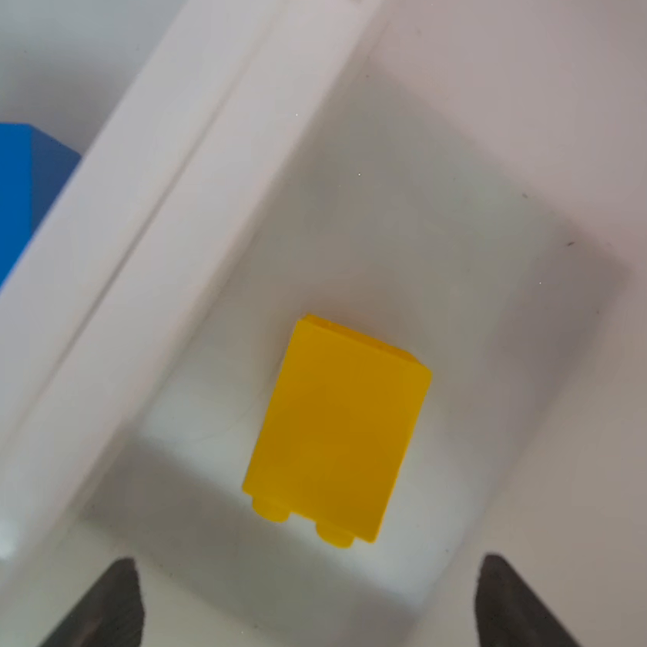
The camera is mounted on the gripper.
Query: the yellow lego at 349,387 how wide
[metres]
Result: 0.032
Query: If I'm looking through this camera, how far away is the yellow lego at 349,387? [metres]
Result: 0.115
